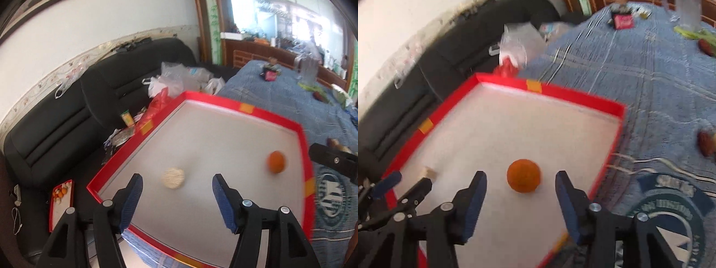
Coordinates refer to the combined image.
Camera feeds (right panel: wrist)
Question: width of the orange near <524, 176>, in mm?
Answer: 31mm.

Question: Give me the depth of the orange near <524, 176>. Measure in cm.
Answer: 14.1cm.

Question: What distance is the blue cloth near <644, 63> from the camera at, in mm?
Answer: 197mm.

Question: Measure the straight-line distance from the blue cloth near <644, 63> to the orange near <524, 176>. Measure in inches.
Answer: 10.1in.

